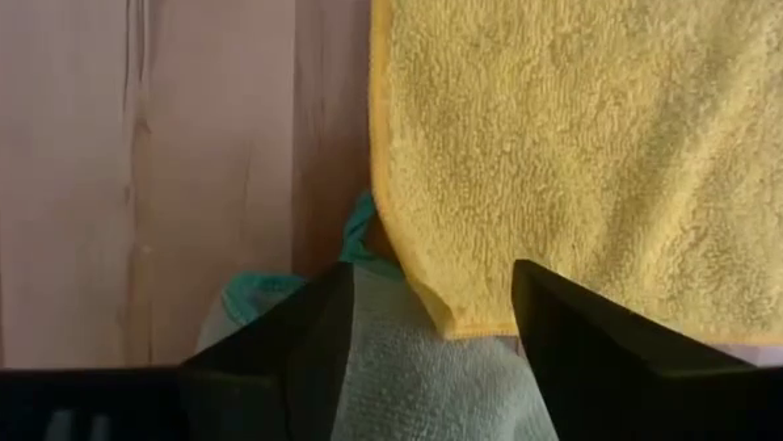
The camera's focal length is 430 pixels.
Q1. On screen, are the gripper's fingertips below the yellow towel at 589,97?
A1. Yes.

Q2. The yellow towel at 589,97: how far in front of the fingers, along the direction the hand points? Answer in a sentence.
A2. Moving straight along its axis, the tool tip reaches the level of the yellow towel at 589,97 after 5.8 centimeters.

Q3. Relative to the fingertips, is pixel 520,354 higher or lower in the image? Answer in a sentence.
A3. In the image, pixel 520,354 appears lower than the fingertips.

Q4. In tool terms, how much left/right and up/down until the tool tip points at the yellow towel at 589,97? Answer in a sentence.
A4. To center the yellow towel at 589,97 on the tool axis, the gripper moves 5.8 centimeters right and 3.9 centimeters up.

